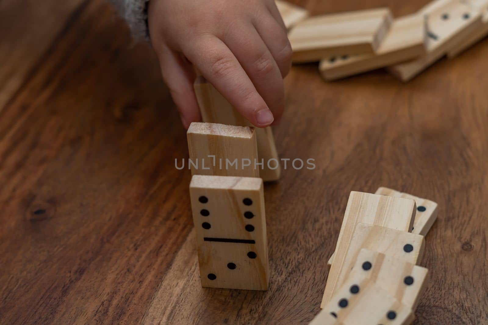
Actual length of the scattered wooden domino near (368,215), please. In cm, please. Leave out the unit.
7.1
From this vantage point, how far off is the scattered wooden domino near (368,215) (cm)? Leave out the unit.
41.2
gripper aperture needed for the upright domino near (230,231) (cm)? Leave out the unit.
3.6
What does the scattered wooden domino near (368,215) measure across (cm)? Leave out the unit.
3.6
